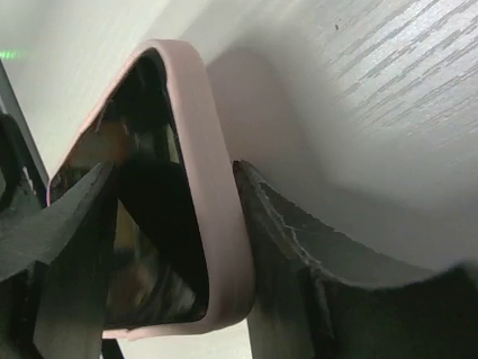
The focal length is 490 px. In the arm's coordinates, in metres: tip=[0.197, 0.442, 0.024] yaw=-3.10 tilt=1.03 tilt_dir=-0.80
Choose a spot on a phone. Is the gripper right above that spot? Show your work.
Phone: at (183, 272)
Spot straight below the gripper: (174, 171)
Gap right in the picture ≈ 0.027 m
Gap up in the picture ≈ -0.015 m
Picture right, in the arm's axes = (cos(yaw), sin(yaw)) = (cos(-3.10), sin(-3.10)) = (-0.999, -0.042)
Picture up, in the arm's axes = (-sin(yaw), cos(yaw)) = (0.042, -0.999)
Move = gap right × picture right + gap up × picture up = 0.027 × (-0.999, -0.042) + (-0.015) × (0.042, -0.999) = (-0.028, 0.014) m
Goal = tip + move = (0.197, 0.442) + (-0.028, 0.014) = (0.169, 0.456) m
Length of the move = √((-0.028)² + 0.014²) = 0.031 m
Lined up (within 0.02 m)? 0.031 ≥ 0.02, so no
